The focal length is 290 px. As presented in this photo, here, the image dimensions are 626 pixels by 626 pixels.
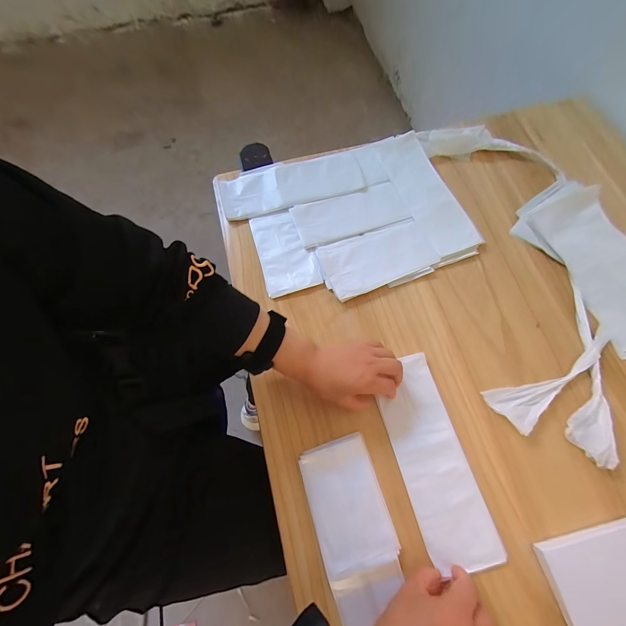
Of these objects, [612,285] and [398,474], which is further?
[612,285]

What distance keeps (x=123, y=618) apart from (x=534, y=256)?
4.107 ft

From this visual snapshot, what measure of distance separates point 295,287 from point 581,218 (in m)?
0.468

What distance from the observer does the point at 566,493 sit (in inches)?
13.93

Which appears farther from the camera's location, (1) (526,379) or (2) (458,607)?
(1) (526,379)

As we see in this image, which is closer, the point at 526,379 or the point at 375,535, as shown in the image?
the point at 375,535

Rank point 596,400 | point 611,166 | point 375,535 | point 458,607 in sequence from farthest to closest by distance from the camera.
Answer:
point 611,166
point 596,400
point 375,535
point 458,607

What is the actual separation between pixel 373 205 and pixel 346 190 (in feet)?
0.188

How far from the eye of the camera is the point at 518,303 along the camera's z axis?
450 millimetres

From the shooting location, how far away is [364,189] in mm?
518

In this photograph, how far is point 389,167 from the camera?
0.535m

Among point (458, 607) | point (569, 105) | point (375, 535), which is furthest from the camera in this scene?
point (569, 105)

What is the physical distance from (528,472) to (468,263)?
0.987 feet

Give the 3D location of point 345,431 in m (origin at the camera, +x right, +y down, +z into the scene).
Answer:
(0.044, 0.158, 0.386)

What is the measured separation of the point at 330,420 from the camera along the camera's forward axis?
38.8 cm

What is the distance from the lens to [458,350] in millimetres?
425

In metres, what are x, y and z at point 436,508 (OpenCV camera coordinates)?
(0.150, 0.237, 0.351)

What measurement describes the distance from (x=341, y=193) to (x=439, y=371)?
1.112ft

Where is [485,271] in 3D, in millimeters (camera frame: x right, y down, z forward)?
(281, -68, 470)

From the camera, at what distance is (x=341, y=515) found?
13.70 inches

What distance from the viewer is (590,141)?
0.570m

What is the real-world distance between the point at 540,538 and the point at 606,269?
389 mm

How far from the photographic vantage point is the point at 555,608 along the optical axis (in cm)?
32.4
